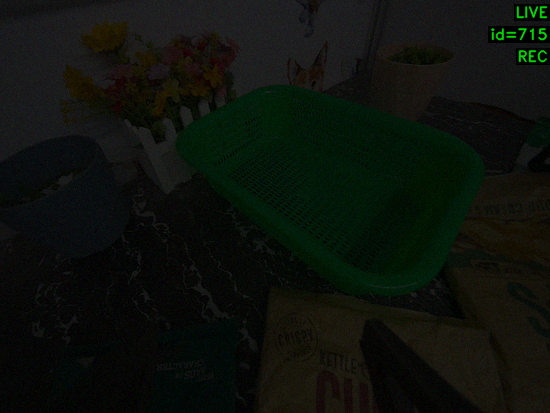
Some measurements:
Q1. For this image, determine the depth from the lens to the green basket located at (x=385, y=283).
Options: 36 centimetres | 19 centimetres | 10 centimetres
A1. 19 centimetres

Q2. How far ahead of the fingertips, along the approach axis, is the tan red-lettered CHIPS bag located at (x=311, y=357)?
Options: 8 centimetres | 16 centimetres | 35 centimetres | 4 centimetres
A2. 8 centimetres

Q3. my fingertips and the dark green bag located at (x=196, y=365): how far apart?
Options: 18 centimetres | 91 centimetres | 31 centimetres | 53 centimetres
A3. 18 centimetres

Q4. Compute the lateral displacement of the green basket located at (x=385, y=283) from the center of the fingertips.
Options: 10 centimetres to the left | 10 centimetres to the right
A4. 10 centimetres to the right

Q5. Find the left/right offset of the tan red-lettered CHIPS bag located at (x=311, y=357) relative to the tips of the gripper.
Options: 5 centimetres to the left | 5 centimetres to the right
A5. 5 centimetres to the right

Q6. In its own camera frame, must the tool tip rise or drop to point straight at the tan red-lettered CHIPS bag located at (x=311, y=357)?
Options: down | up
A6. down

